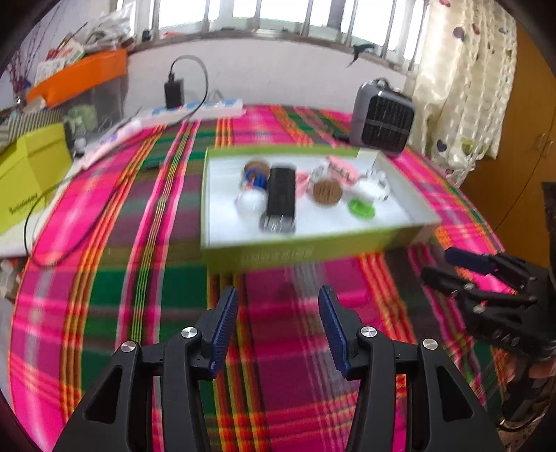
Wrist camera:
Q1. ok so the surface at <308, 373> and the surface at <124, 136>, which one is further away from the camera in this shot
A1. The surface at <124, 136>

Q2. Is the surface at <414, 110> nearer to the point the photo was taken from than the surface at <169, 199>?
A2. No

Q3. Give me the depth of the surface at <382, 163>.
A3. 26.9 cm

